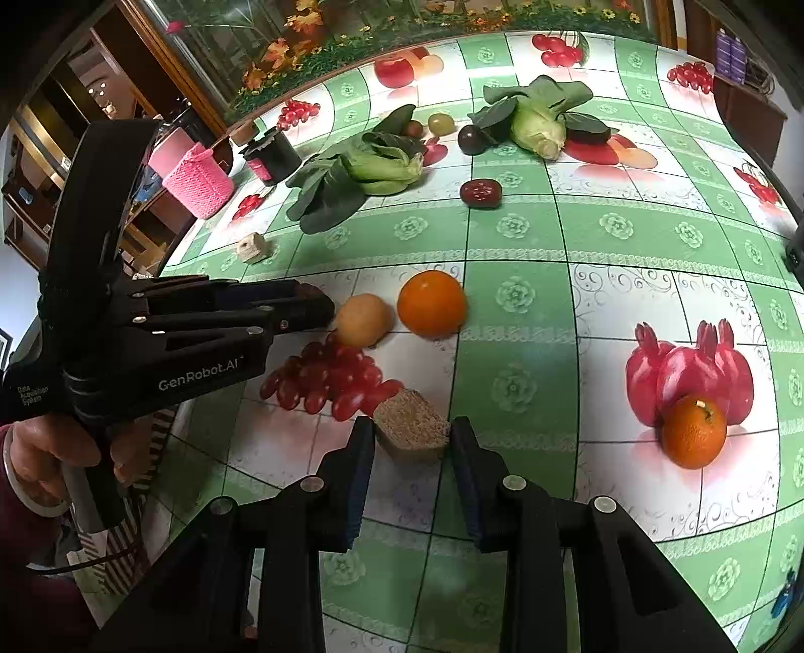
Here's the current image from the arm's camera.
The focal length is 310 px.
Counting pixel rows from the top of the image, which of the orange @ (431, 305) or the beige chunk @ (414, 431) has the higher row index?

The beige chunk

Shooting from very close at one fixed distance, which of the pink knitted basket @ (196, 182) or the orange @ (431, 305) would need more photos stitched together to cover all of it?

The pink knitted basket

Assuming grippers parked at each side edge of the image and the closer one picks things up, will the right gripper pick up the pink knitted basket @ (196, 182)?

No

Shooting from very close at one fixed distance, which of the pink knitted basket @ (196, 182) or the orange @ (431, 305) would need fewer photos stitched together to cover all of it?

The orange

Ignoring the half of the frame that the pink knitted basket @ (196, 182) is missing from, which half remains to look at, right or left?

Left

